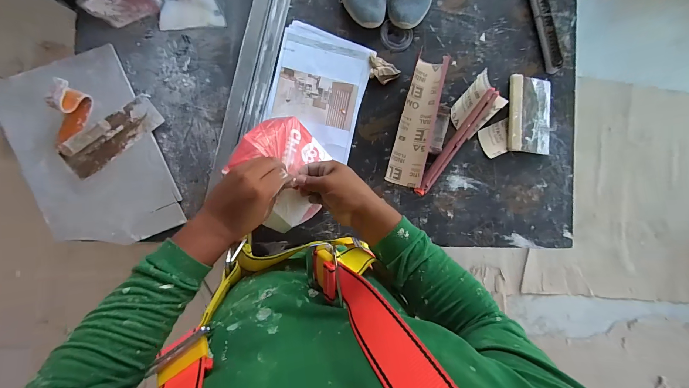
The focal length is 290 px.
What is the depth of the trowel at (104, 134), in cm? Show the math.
Edge pixels: (62, 159), (147, 96)
Real size across the view ≈ 22.1 cm
Size in the image = sqrt((147 - 62)^2 + (159 - 96)^2) = 106 px
Distance = focal length * real size / size in the image = 290 * 22.1 / 106 = 60.5 cm
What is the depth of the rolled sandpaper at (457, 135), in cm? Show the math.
Edge pixels: (496, 89), (417, 194)
Real size across the view ≈ 32.6 cm
Size in the image = sqrt((496 - 417)^2 + (194 - 89)^2) = 131 px
Distance = focal length * real size / size in the image = 290 * 32.6 / 131 = 72.2 cm
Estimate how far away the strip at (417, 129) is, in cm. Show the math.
Edge pixels: (444, 55), (410, 187)
Real size across the view ≈ 32.6 cm
Size in the image = sqrt((444 - 410)^2 + (187 - 55)^2) = 136 px
Distance = focal length * real size / size in the image = 290 * 32.6 / 136 = 69.5 cm
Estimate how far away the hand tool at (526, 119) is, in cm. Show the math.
Edge pixels: (530, 77), (528, 152)
Real size across the view ≈ 19.1 cm
Size in the image = sqrt((530 - 528)^2 + (152 - 77)^2) = 75 px
Distance = focal length * real size / size in the image = 290 * 19.1 / 75 = 73.9 cm
